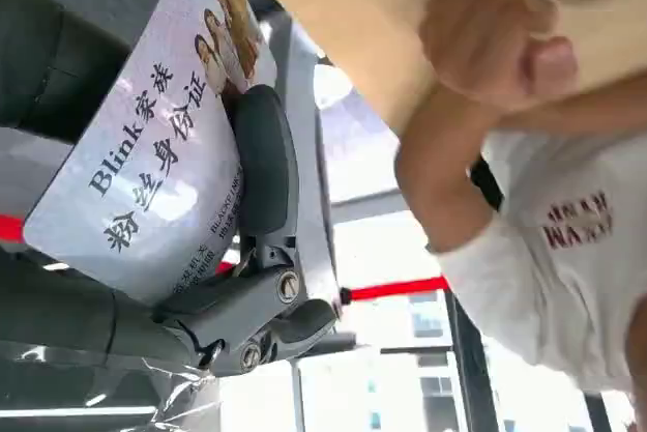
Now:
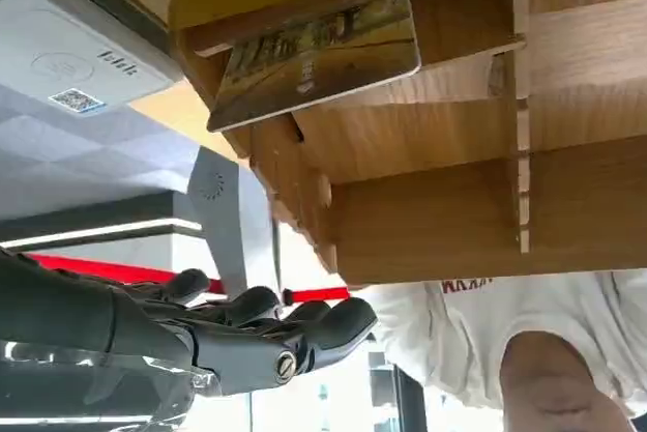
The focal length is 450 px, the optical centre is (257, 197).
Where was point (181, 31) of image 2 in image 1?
out of view
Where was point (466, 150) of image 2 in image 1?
out of view
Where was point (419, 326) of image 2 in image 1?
[520, 293]
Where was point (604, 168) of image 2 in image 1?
out of view
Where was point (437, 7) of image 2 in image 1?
out of view
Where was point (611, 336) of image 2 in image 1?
out of view
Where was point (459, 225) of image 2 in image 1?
out of view
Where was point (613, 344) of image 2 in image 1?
out of view
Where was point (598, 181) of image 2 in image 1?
out of view
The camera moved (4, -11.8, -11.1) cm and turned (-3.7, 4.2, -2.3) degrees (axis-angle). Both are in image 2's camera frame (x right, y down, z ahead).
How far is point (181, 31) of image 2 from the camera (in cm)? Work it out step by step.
Same point in image 1: out of view, so can't triangulate
Depth ~ 15.0 cm
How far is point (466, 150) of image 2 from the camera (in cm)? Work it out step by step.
Same point in image 1: out of view, so can't triangulate
Depth ~ 23.5 cm
